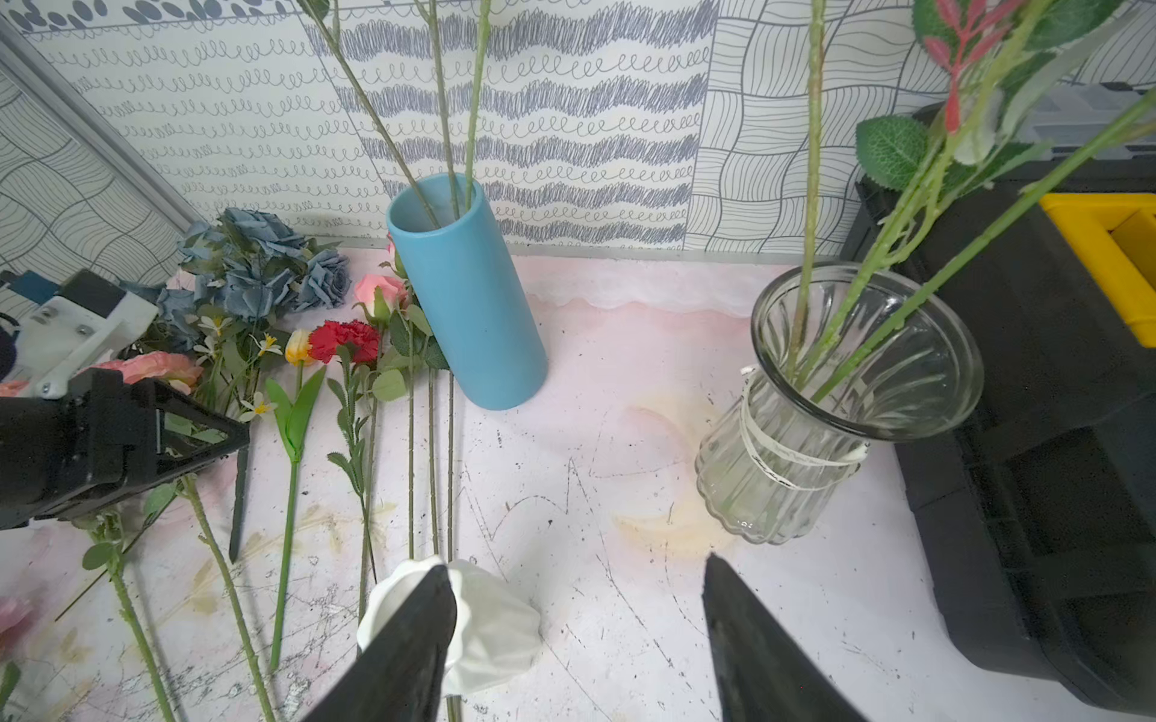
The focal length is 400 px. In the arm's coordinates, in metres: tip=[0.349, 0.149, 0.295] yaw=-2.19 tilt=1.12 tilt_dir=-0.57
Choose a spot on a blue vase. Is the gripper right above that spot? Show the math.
Blue vase: pixel (459, 266)
Where the gripper would land: (608, 657)
Gap right in the image ≈ -0.091 m
Gap up in the image ≈ 0.204 m
Image right, in the arm's axes = (cos(yaw), sin(yaw)) = (cos(-2.19), sin(-2.19)) = (-0.580, -0.814)
Image up, in the arm's axes = (-sin(yaw), cos(yaw)) = (0.814, -0.580)
Move = gap right × image right + gap up × image up = -0.091 × (-0.580, -0.814) + 0.204 × (0.814, -0.580) = (0.219, -0.044) m
Target = tip + move = (0.349, 0.149) + (0.219, -0.044) = (0.568, 0.105) m
Distance to move = √(0.219² + (-0.044)²) = 0.223 m
Lined up (within 0.02 m)? 0.223 ≥ 0.02, so no
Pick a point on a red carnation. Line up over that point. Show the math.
Red carnation: pixel (331, 334)
Where the gripper would land: (608, 657)
Gap right in the image ≈ -0.285 m
Gap up in the image ≈ 0.261 m
Image right, in the arm's axes = (cos(yaw), sin(yaw)) = (cos(-2.19), sin(-2.19)) = (-0.580, -0.814)
Image up, in the arm's axes = (-sin(yaw), cos(yaw)) = (0.814, -0.580)
Move = gap right × image right + gap up × image up = -0.285 × (-0.580, -0.814) + 0.261 × (0.814, -0.580) = (0.378, 0.081) m
Target = tip + move = (0.349, 0.149) + (0.378, 0.081) = (0.727, 0.230) m
Distance to move = √(0.378² + 0.081²) = 0.387 m
Lined up before moving (within 0.02 m)? 0.387 ≥ 0.02, so no
